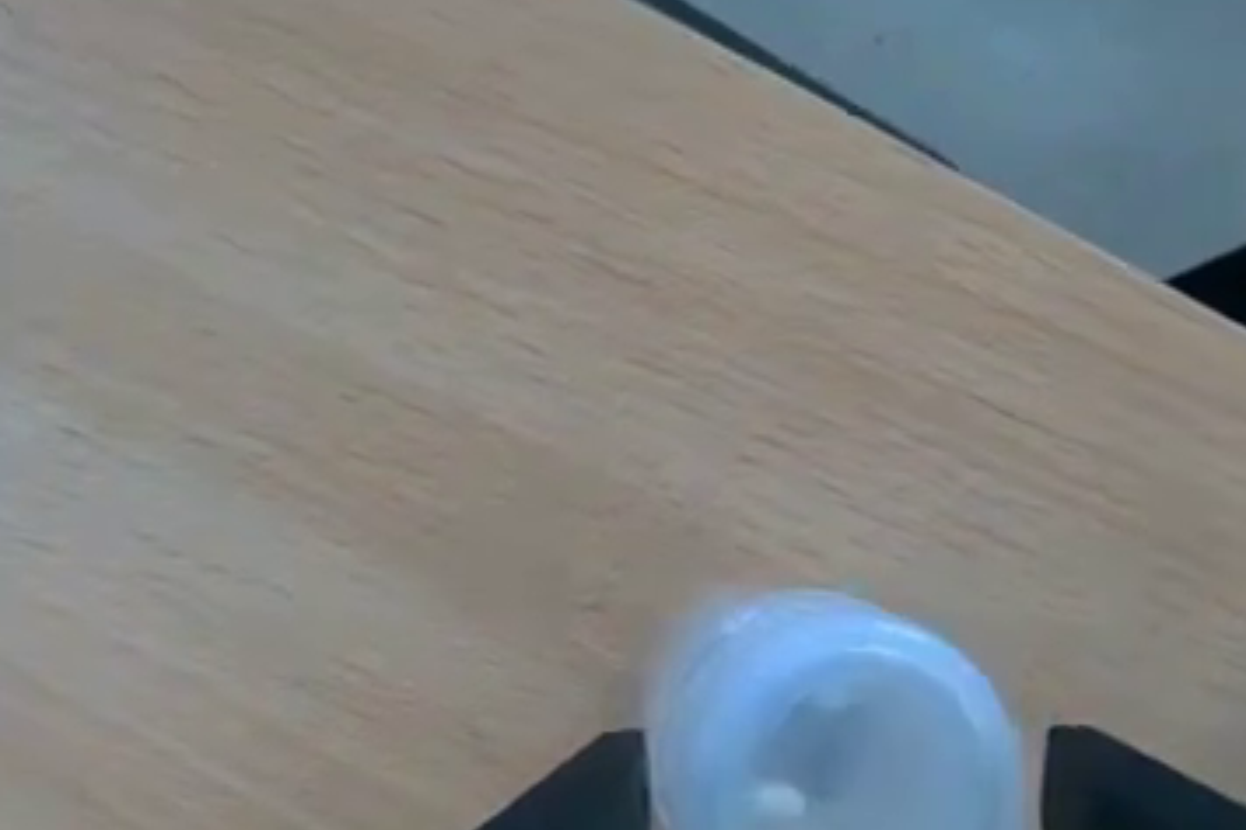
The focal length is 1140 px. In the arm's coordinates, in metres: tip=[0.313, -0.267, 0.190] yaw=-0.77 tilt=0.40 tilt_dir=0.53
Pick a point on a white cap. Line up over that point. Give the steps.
White cap: pixel (831, 733)
Going straight down, the gripper lands at: (843, 756)
Offset right in the picture: about -0.001 m
Offset up in the picture: about 0.003 m
Picture right, in the arm's axes = (cos(yaw), sin(yaw)) = (cos(-0.77), sin(-0.77)) = (0.718, -0.696)
Picture up, in the arm's axes = (-sin(yaw), cos(yaw)) = (0.696, 0.718)
Move = offset right * picture right + offset up * picture up = -0.001 * (0.718, -0.696) + 0.003 * (0.696, 0.718) = (0.001, 0.003) m
New position = tip + move = (0.313, -0.267) + (0.001, 0.003) = (0.314, -0.264) m
Distance to move = sqrt(0.001^2 + 0.003^2) = 0.003 m
Lined up already (within 0.02 m)? 0.003 < 0.02, so yes
